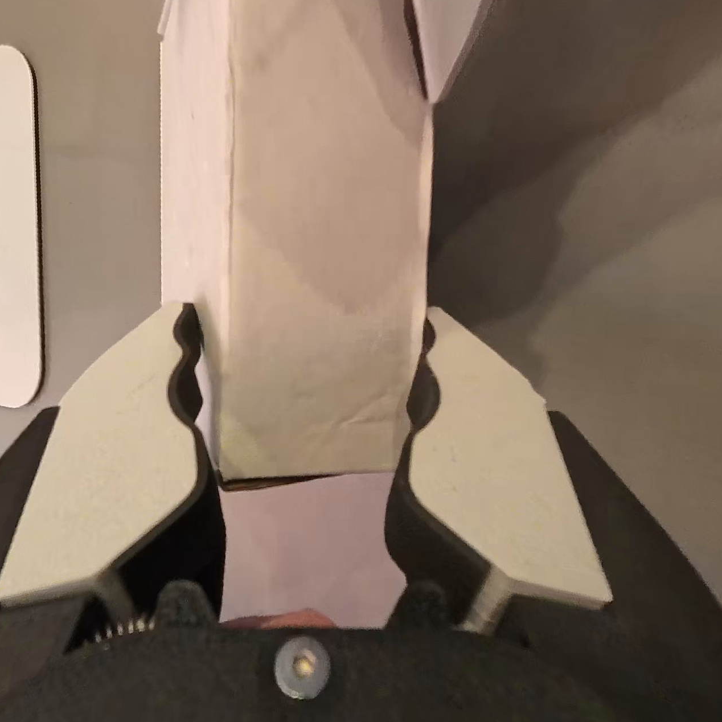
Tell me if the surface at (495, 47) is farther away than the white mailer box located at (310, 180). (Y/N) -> Y
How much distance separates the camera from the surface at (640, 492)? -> 175 mm
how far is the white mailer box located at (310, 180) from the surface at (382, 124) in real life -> 23 mm
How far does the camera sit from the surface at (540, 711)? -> 49 mm
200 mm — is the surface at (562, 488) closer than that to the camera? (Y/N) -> Y
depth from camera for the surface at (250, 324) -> 102 mm
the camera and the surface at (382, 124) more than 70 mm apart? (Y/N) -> Y
